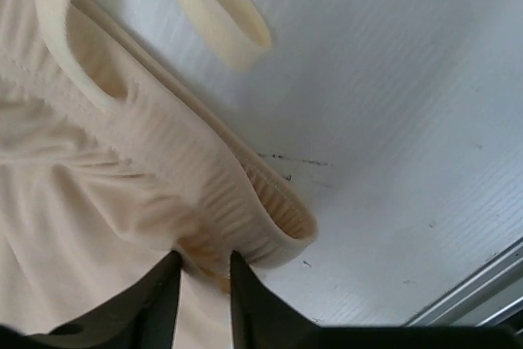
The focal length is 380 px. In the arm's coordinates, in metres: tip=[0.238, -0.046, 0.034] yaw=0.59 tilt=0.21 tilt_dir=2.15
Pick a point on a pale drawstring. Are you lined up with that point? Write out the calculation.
Pale drawstring: pixel (218, 8)
Where the gripper would land: (204, 246)
Error right in the picture ≈ 0.005 m
Error up in the picture ≈ 0.085 m
Picture right, in the arm's axes = (cos(yaw), sin(yaw)) = (cos(0.59), sin(0.59)) = (0.831, 0.556)
Picture up, in the arm's axes = (-sin(yaw), cos(yaw)) = (-0.556, 0.831)
Move = error right × picture right + error up × picture up = 0.005 × (0.831, 0.556) + 0.085 × (-0.556, 0.831) = (-0.043, 0.073) m
New position = tip + move = (0.238, -0.046) + (-0.043, 0.073) = (0.195, 0.027) m
Length of the move = √((-0.043)² + 0.073²) = 0.085 m
Lined up (within 0.02 m)? 0.085 ≥ 0.02, so no
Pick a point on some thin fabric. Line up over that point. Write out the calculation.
Thin fabric: pixel (52, 191)
Where the gripper would land: (204, 246)
Error right in the picture ≈ -0.061 m
Error up in the picture ≈ 0.020 m
Picture right, in the arm's axes = (cos(yaw), sin(yaw)) = (cos(0.59), sin(0.59)) = (0.831, 0.556)
Picture up, in the arm's axes = (-sin(yaw), cos(yaw)) = (-0.556, 0.831)
Move = error right × picture right + error up × picture up = -0.061 × (0.831, 0.556) + 0.020 × (-0.556, 0.831) = (-0.062, -0.017) m
New position = tip + move = (0.238, -0.046) + (-0.062, -0.017) = (0.176, -0.063) m
Length of the move = √((-0.062)² + (-0.017)²) = 0.064 m
Lined up to begin with (within 0.02 m)? 0.064 ≥ 0.02, so no
